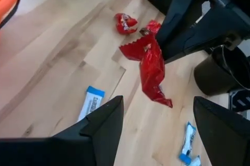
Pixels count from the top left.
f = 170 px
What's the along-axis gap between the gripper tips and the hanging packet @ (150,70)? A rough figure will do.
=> 2 cm
